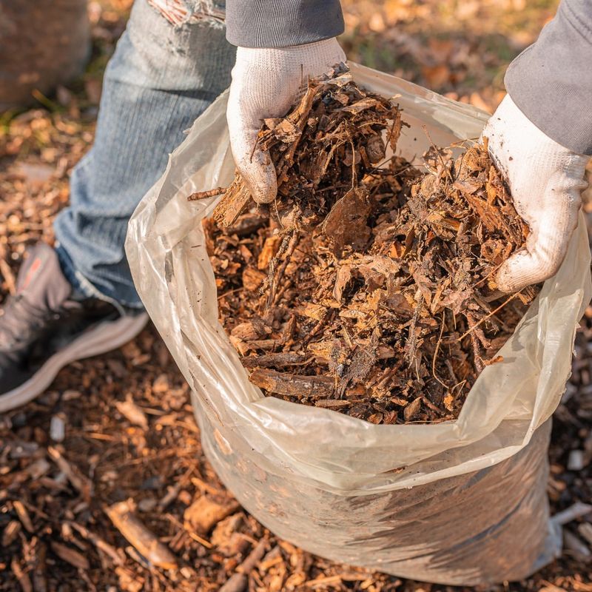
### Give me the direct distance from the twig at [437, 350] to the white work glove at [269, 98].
approx. 28.1 cm

